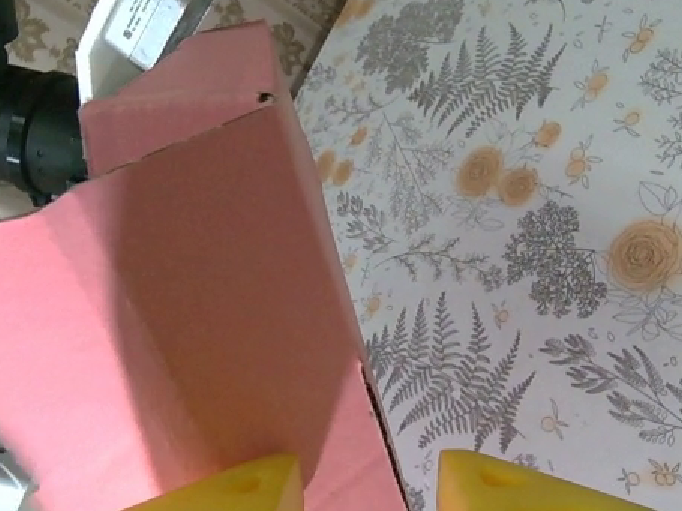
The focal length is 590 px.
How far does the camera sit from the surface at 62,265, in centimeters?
7.5 centimeters
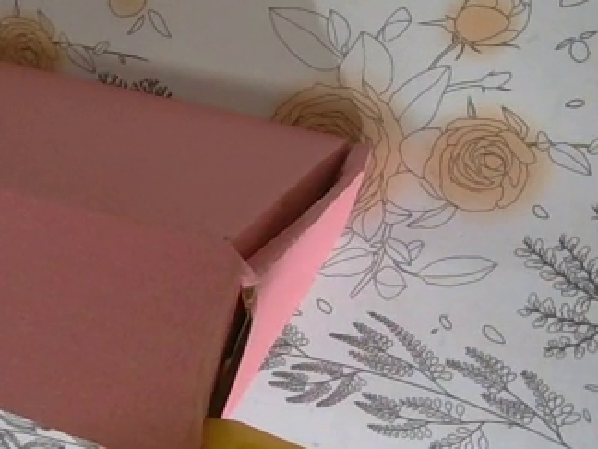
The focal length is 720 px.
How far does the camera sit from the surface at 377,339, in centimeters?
22.1 centimeters
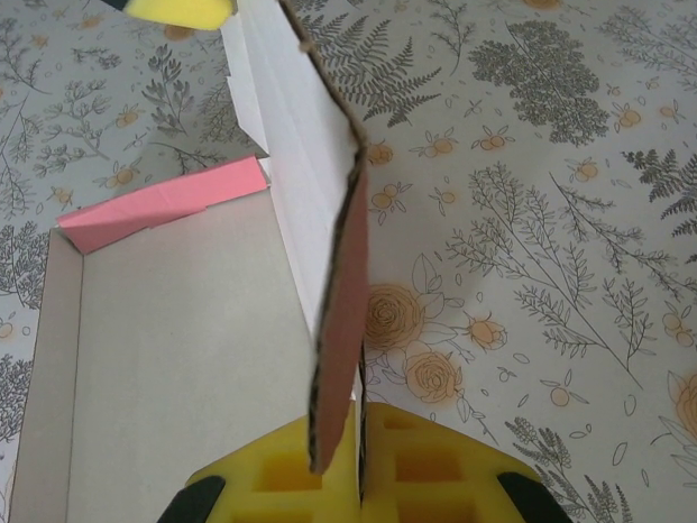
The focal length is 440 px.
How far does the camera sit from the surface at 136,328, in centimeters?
25.8 centimeters
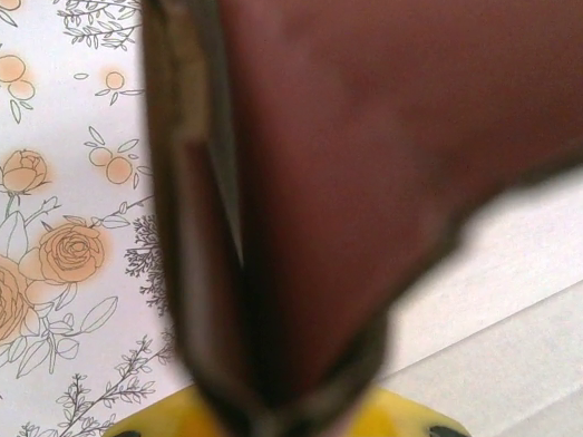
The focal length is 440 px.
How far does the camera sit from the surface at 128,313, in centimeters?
19.9 centimeters
